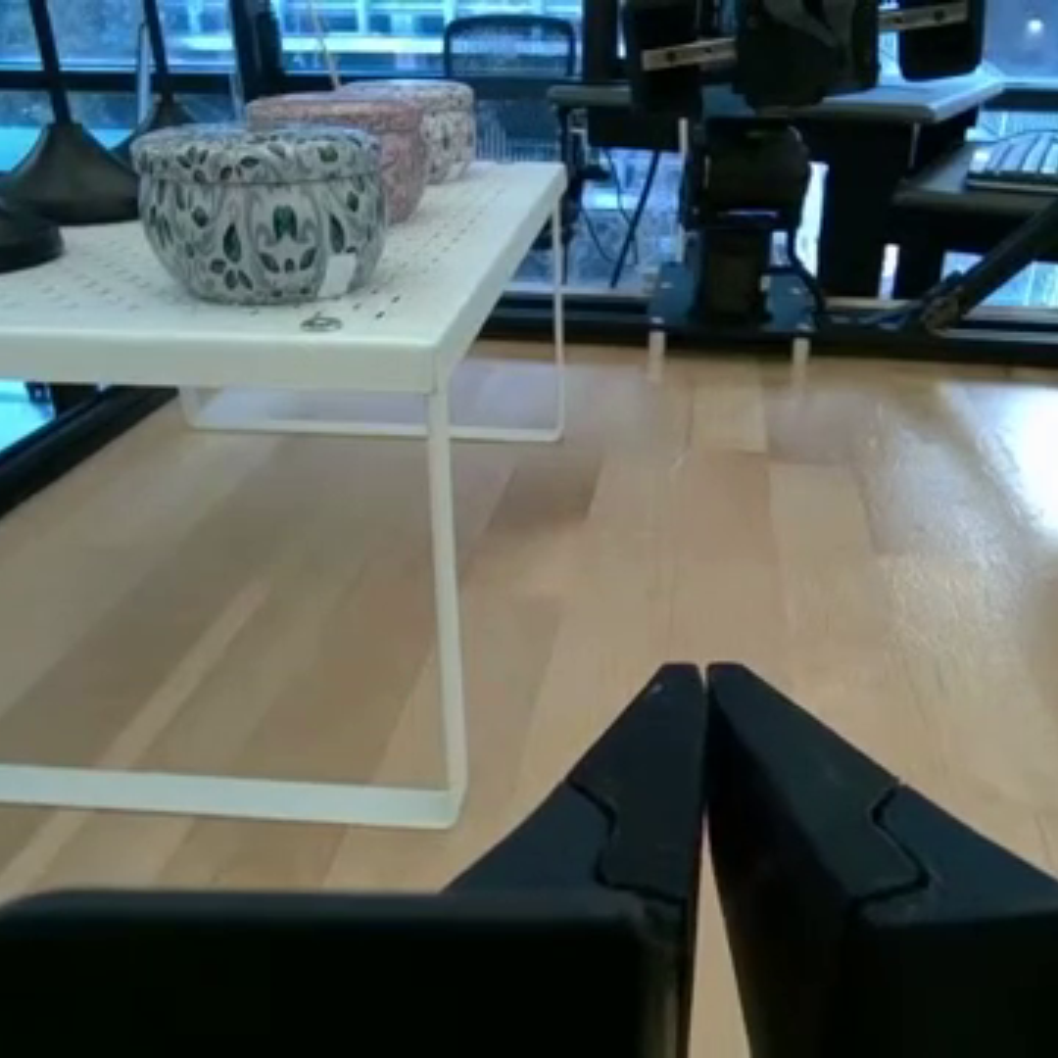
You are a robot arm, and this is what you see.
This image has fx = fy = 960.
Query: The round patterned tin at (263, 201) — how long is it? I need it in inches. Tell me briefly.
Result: Tip to tip, the round patterned tin at (263, 201) measures about 2.3 in.
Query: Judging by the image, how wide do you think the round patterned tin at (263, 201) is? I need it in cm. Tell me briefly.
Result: In reality, the round patterned tin at (263, 201) is 3.9 cm wide.
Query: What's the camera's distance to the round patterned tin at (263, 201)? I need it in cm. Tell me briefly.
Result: The range from the camera to the round patterned tin at (263, 201) is 22.6 cm.
